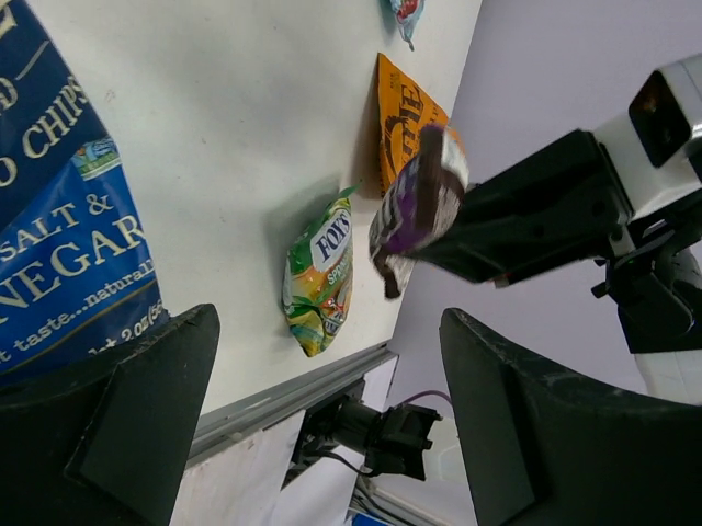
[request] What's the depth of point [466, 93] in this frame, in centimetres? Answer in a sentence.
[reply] The distance between the lens and point [466, 93] is 82.5 centimeters.
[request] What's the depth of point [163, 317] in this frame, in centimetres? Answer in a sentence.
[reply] The distance between the lens and point [163, 317] is 21.2 centimeters.
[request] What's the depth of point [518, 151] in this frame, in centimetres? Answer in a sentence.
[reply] The distance between the lens and point [518, 151] is 79.2 centimeters.
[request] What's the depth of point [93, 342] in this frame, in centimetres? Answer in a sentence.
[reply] The distance between the lens and point [93, 342] is 17.0 centimeters.
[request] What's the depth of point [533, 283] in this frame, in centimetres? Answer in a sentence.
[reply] The distance between the lens and point [533, 283] is 77.8 centimeters.
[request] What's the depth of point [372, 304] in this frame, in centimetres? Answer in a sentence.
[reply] The distance between the lens and point [372, 304] is 65.3 centimeters.
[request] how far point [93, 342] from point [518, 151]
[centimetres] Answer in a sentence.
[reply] Point [518, 151] lies at a distance from point [93, 342] of about 79.1 centimeters.
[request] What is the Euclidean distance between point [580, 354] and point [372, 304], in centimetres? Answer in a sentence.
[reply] The distance separating point [580, 354] and point [372, 304] is roughly 39.6 centimeters.
